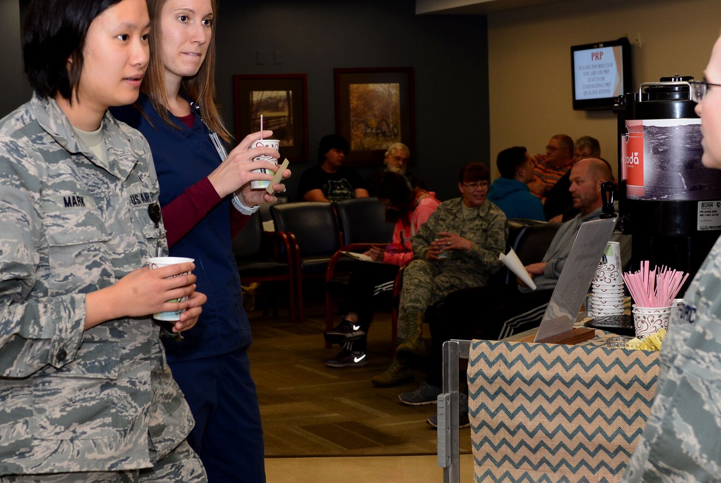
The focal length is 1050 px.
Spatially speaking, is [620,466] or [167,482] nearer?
[167,482]

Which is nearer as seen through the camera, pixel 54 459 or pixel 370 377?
pixel 54 459

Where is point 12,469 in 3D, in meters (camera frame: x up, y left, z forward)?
(-0.35, 0.54, 1.65)

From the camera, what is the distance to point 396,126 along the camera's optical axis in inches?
498

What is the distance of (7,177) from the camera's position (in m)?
1.64

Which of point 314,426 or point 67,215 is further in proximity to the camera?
point 314,426

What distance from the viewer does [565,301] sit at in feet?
7.92

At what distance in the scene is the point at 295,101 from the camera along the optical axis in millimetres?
12238

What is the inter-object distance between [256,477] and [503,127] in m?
11.0

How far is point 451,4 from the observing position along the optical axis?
12.1 metres

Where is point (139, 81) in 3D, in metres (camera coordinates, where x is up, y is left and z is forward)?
(0.27, 0.38, 1.80)

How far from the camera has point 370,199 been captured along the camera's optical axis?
928 cm

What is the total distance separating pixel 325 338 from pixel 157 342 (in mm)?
5595

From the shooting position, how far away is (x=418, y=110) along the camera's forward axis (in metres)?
12.8

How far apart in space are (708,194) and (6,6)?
861 cm

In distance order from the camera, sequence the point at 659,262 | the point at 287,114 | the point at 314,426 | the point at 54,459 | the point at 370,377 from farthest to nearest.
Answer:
the point at 287,114
the point at 370,377
the point at 314,426
the point at 659,262
the point at 54,459

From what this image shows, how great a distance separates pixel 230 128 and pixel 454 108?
325cm

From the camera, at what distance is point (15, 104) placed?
9.82 metres

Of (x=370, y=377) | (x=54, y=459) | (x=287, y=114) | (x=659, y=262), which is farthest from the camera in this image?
(x=287, y=114)

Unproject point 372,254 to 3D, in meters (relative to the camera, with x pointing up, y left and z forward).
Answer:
(-0.09, -0.08, 7.27)

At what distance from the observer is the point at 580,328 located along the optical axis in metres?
2.55

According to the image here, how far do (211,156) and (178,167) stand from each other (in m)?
0.11

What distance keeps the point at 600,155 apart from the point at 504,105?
8.24ft
